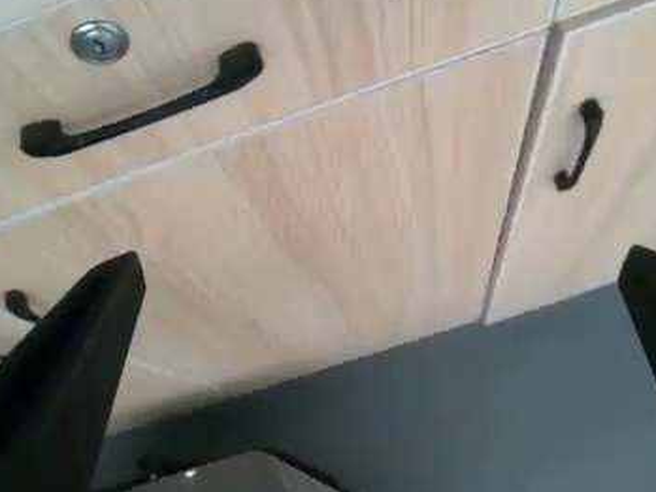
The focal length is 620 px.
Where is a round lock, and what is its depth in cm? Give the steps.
Pixel: (95, 40)
Edges: (70, 42), (129, 42)
Size in pixels = 129 − 70 = 59 px
True size ≈ 2.4 cm
Distance = focal length × true size ÷ size in pixels = 620 × 2.4 ÷ 59 = 25.2 cm
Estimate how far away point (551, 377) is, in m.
1.081
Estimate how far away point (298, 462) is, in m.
1.064
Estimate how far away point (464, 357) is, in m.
1.108
